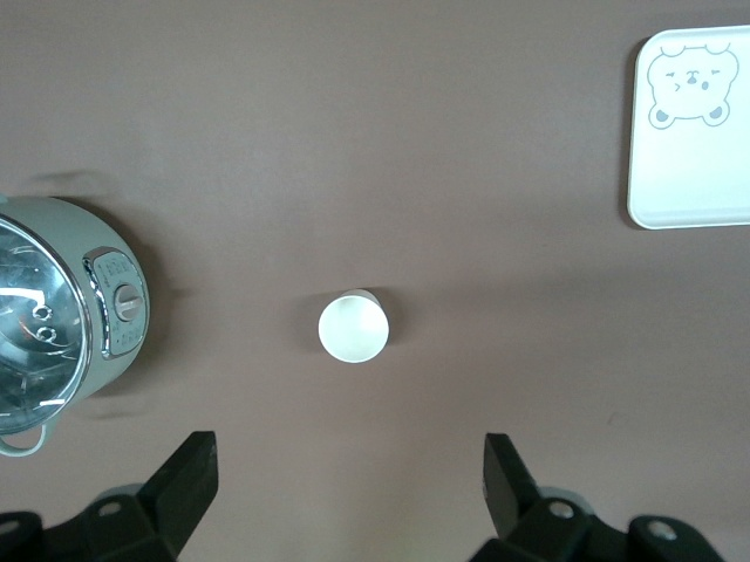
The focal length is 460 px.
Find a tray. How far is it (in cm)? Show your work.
Location: (691, 100)
Edge pixels: (689, 29), (689, 226)
Span in the image = 226 − 29 = 197 px
Real span ≈ 22.2 cm
Depth = focal length × real span ÷ span in the image = 460 × 22.2 ÷ 197 = 51.8 cm
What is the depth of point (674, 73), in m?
0.517
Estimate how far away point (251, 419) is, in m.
0.614
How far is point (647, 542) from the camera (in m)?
0.092
